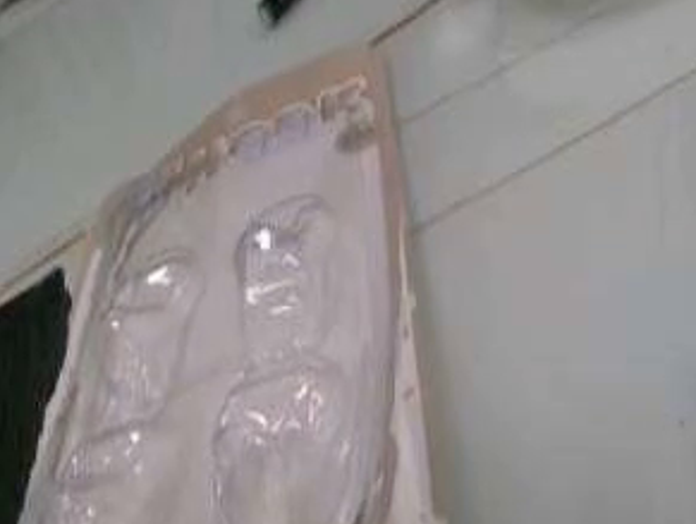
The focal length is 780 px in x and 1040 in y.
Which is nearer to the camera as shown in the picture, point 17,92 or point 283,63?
point 283,63

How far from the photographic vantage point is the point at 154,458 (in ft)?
0.603

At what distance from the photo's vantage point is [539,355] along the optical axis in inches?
6.08

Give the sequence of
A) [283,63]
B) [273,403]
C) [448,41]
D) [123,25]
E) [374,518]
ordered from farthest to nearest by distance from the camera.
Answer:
[123,25]
[283,63]
[448,41]
[273,403]
[374,518]

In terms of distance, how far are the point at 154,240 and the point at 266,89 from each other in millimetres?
60

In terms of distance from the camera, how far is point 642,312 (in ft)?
0.492

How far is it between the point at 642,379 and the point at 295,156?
128mm

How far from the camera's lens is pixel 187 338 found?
20.8cm

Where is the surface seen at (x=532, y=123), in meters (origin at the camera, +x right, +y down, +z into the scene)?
(0.047, -0.027, 0.202)

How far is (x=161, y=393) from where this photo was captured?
0.650ft

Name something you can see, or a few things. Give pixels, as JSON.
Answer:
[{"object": "clear plastic tray", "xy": [249, 455]}]

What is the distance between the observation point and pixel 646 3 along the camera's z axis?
0.210 metres

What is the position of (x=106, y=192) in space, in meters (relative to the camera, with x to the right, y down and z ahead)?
(-0.096, -0.021, 0.305)

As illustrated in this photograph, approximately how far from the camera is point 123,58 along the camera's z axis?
0.401 m

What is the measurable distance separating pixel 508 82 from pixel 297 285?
0.241 feet

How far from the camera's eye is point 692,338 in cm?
14.1

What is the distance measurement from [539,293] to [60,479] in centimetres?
12.4

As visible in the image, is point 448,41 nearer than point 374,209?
No
